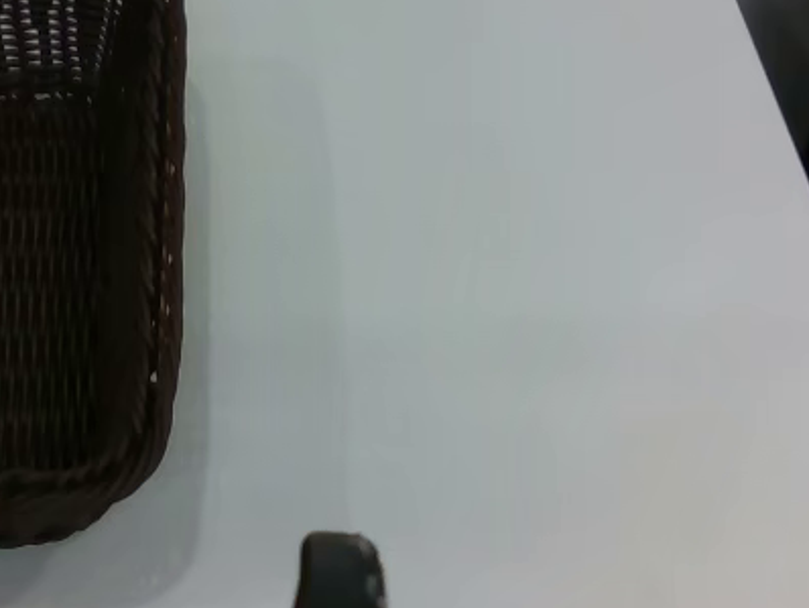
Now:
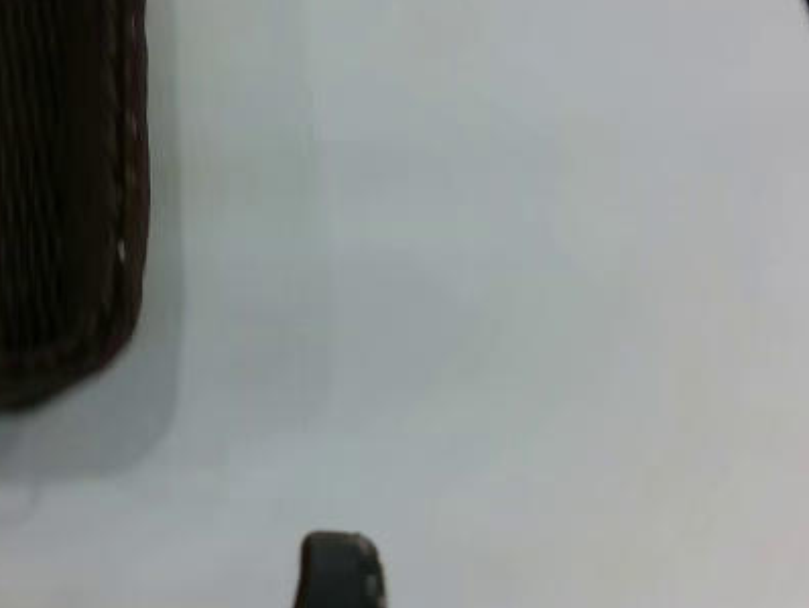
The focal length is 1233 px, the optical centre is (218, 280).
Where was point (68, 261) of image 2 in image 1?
[102, 391]
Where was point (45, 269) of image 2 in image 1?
[80, 399]
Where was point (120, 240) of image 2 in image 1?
[153, 369]
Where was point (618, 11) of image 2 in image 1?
[636, 173]
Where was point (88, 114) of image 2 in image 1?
[128, 252]
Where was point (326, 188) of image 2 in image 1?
[353, 330]
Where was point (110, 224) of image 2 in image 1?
[146, 353]
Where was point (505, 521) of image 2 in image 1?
out of view
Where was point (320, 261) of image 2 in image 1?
[346, 400]
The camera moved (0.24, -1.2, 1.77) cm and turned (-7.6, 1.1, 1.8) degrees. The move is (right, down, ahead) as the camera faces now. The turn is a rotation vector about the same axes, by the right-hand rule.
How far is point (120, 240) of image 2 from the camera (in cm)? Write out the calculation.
Same point in image 1: (153, 369)
Lens distortion: small
Corrected for the turn = (153, 369) rotated by (7.6, -1.1, -1.8) degrees = (130, 208)
Shift in y = 208 - 240 = -32 px
Pixels from centre = 208 - 280 = -72 px
Depth = (focal length * move down - pixels from centre * move ahead) / shift = (1233 * (-1.2) - (-72) * 1.77) / (-32) = (-1479.6 - (-127.44)) / (-32) = -1352.16 / (-32) = 42.3 cm
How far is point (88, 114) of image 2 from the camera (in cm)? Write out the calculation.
Same point in image 1: (128, 252)
Lens distortion: small
Corrected for the turn = (128, 252) rotated by (7.6, -1.1, -1.8) degrees = (99, 90)
Shift in y = 90 - 114 = -24 px
Pixels from centre = 90 - 280 = -190 px
Depth = (focal length * move down - pixels from centre * move ahead) / shift = (1233 * (-1.2) - (-190) * 1.77) / (-24) = (-1479.6 - (-336.3)) / (-24) = -1143.3 / (-24) = 47.6 cm
